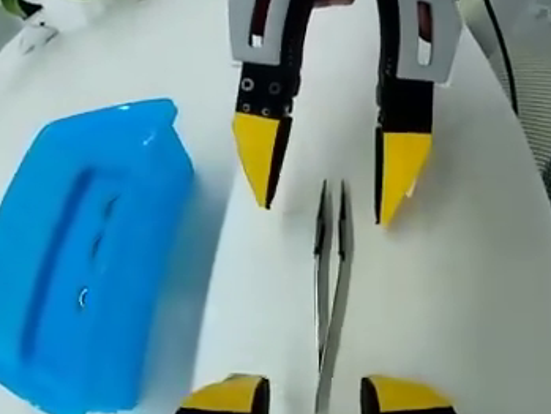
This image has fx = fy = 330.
Prompt: Okay, pixel 458,348 versus pixel 150,165: which one's closer to the camera?
Response: pixel 458,348

Prompt: Okay, pixel 398,158 versus pixel 310,296: which one's closer to the camera?
Response: pixel 398,158

Prompt: Okay, pixel 520,171 versus pixel 70,133: which one's closer to the camera?
Response: pixel 520,171

Prompt: How far is it from pixel 89,247 over to pixel 458,348? (in metres) Digits only.
Response: 0.220

Prompt: Please report the distance between the lens and pixel 89,247. (in metres) Digits only.
Response: 0.193

Prompt: Distance of pixel 150,165 relative to pixel 310,296? (in metres) Digits only.
Response: 0.102

Prompt: So how far is pixel 70,133 from pixel 398,158? (in metres) Digits only.
Response: 0.211

